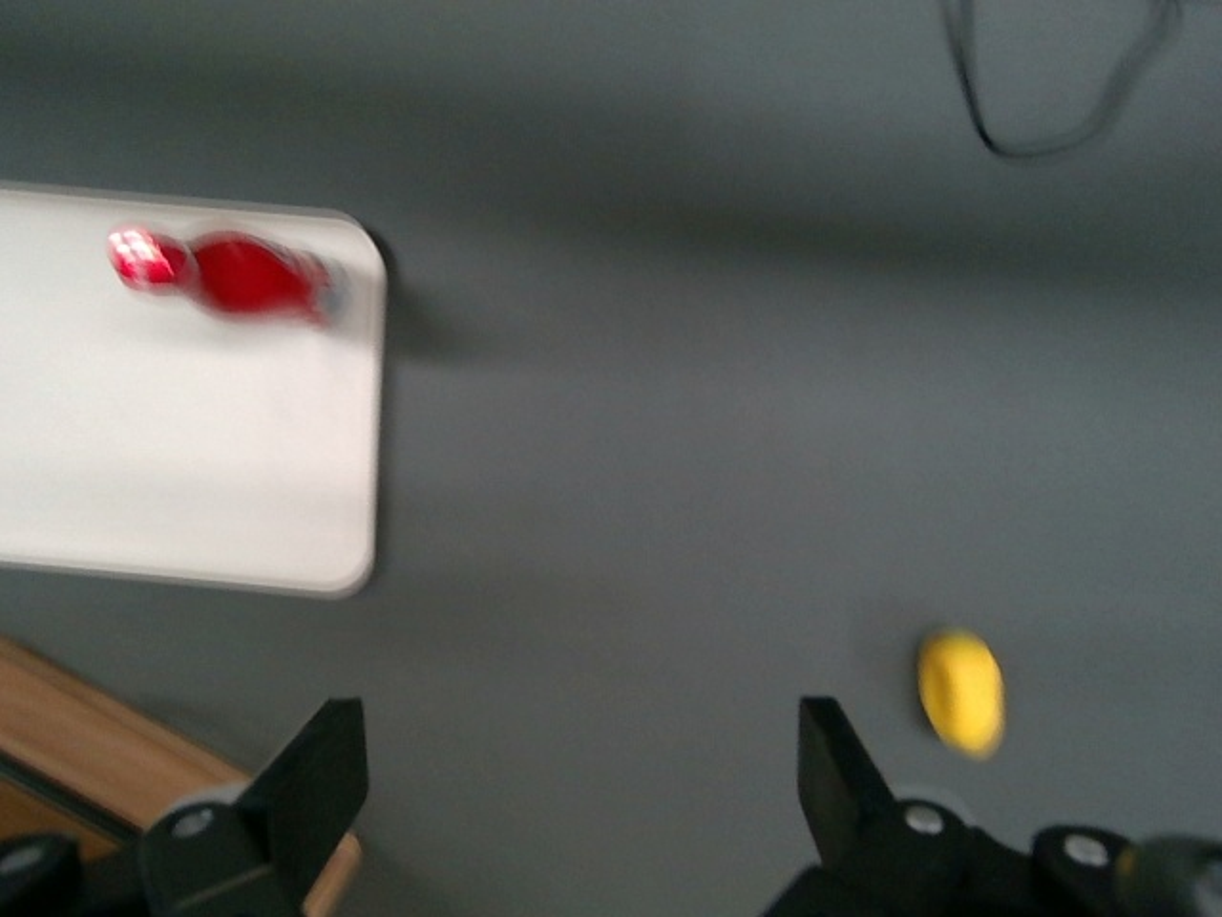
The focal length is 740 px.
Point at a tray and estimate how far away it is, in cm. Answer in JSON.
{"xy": [174, 461], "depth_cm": 52.9}
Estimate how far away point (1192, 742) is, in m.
0.566
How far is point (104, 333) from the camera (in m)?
0.516
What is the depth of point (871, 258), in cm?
51.4
